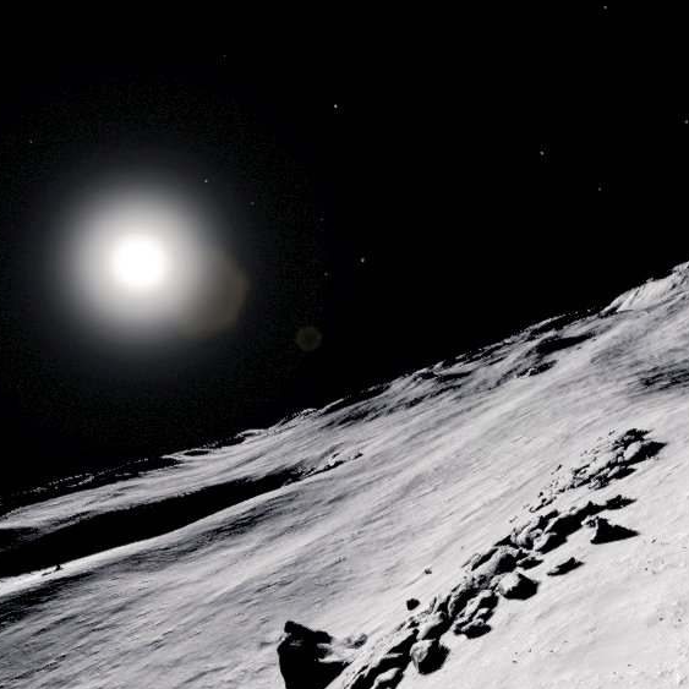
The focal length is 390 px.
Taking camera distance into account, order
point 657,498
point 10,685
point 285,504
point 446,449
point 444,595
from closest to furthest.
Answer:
point 657,498
point 444,595
point 10,685
point 446,449
point 285,504

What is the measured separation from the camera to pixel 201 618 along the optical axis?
27716 mm

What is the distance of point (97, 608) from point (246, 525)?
2273cm

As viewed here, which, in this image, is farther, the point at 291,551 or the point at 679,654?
the point at 291,551

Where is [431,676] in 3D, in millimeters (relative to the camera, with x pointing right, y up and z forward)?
(1918, -7343, 8271)

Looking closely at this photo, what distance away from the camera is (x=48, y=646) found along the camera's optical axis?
33841 mm

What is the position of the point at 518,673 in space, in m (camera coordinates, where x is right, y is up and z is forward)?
(2.89, -5.50, 6.21)

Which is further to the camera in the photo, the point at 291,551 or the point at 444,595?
the point at 291,551

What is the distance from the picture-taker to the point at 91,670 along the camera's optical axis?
26728 mm

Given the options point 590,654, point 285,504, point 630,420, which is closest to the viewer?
point 590,654

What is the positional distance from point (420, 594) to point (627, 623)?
44.4 feet

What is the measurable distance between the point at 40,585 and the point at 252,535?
2857cm

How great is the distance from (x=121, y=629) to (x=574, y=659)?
39.5 metres

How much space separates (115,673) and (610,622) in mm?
31291

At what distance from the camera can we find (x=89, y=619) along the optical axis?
37244 millimetres

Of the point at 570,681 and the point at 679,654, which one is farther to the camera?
the point at 570,681

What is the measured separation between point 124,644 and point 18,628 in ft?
72.1

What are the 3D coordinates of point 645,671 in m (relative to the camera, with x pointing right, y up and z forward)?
(3.81, -4.16, 4.69)

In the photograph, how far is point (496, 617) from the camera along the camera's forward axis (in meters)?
9.09

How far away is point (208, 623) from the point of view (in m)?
26.2

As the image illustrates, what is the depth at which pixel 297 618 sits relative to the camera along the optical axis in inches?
882

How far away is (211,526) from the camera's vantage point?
65.1 meters

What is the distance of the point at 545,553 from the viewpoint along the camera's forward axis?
1133cm
